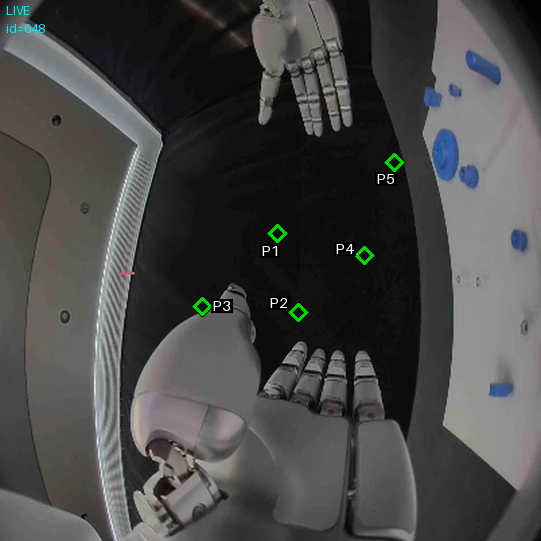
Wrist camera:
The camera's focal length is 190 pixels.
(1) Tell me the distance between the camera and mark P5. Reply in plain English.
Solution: Mark P5 sits about 23.0 in away.
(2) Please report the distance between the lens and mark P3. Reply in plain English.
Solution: It's roughly 31.2 in from the lens.
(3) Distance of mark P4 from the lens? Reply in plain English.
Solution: I'd say 22.7 in.
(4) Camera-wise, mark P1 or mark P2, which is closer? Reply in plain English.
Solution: It looks like mark P2 is nearer.
